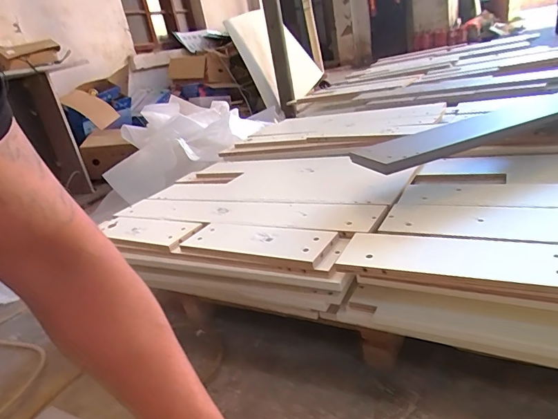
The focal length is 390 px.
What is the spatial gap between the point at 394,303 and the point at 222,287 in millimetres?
383

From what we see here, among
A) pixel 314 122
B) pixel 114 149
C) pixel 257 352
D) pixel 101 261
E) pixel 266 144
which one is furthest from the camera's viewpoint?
pixel 114 149

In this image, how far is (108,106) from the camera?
2551 mm

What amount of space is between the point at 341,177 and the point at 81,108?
2.00m

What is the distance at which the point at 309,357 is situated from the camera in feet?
3.00

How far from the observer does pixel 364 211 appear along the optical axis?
2.873ft

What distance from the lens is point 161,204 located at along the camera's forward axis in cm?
117.0

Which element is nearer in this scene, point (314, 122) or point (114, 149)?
point (314, 122)

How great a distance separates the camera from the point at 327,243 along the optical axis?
0.78m

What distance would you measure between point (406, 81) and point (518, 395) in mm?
2295

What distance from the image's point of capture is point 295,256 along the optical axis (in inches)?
28.97

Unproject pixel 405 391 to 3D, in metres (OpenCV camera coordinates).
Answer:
(0.247, 0.357, 0.768)

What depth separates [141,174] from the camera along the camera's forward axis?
7.253 feet

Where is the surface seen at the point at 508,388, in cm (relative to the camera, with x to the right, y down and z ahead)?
(42.8, 33.4, 73.0)

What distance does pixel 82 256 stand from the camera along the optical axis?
0.33 meters

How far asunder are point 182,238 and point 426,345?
590 mm

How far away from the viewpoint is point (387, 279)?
65.9 cm

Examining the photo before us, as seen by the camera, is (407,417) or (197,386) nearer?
(197,386)

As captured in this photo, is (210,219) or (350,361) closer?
(350,361)

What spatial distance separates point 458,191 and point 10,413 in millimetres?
1141

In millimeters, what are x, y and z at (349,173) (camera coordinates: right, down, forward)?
(218, -113, 1216)

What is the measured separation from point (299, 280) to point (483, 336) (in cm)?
31.4

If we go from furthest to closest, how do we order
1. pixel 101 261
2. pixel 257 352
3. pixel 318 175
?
pixel 318 175
pixel 257 352
pixel 101 261
